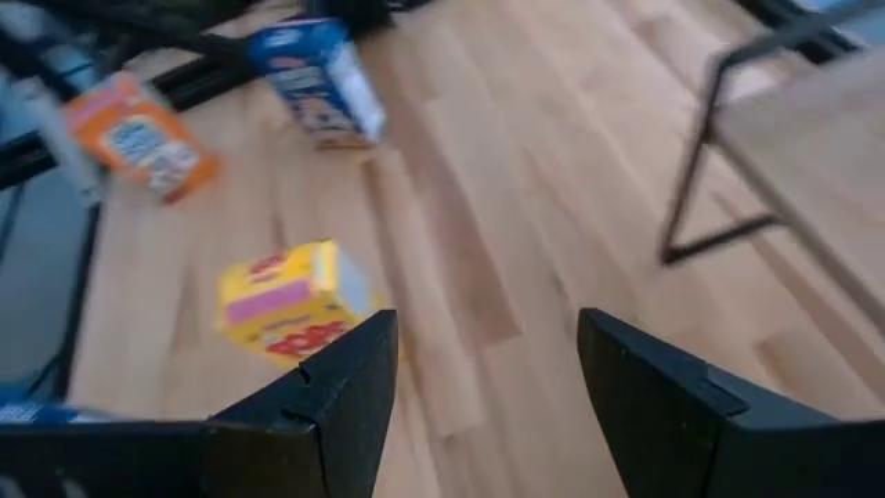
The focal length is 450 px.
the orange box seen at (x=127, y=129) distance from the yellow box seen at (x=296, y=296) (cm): 32.9
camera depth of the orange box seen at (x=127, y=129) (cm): 43.4
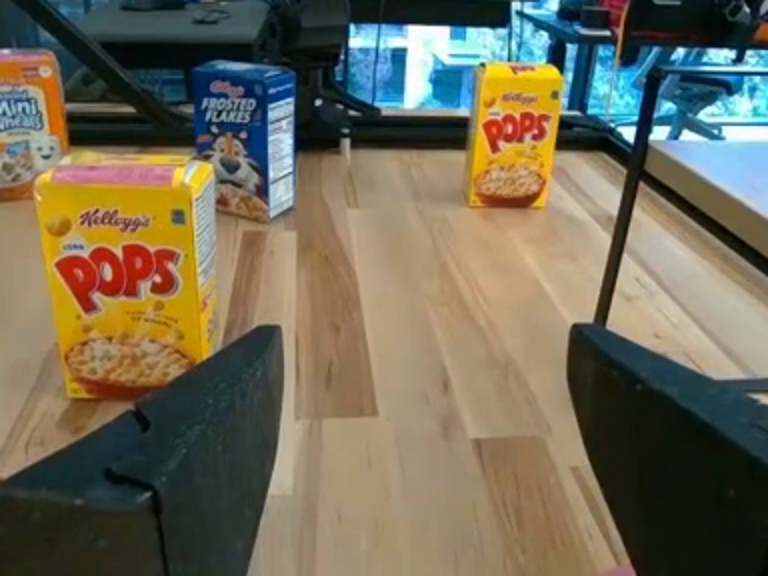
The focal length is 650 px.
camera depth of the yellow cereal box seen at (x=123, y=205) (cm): 29.6
